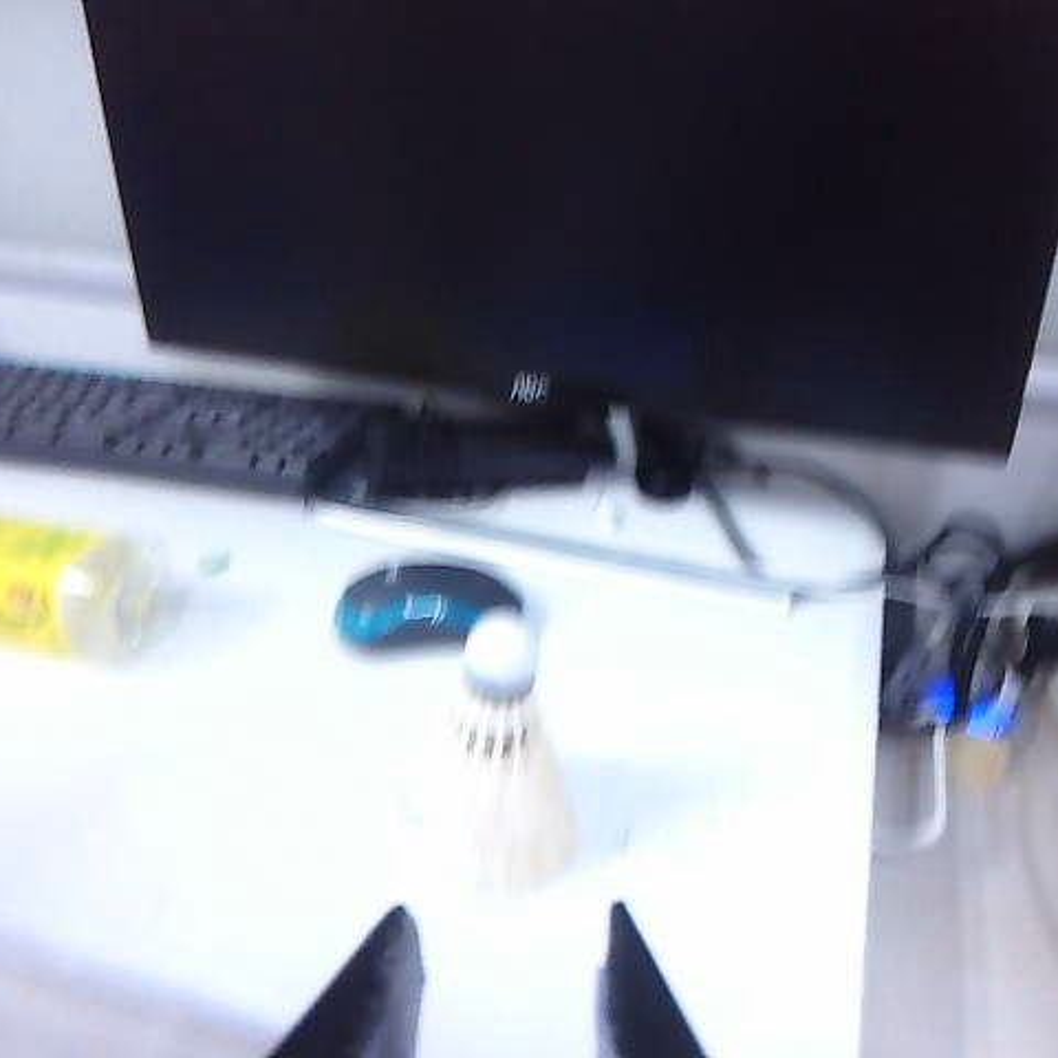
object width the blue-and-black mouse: 4 cm
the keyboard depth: 67 cm
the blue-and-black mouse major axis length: 9 cm
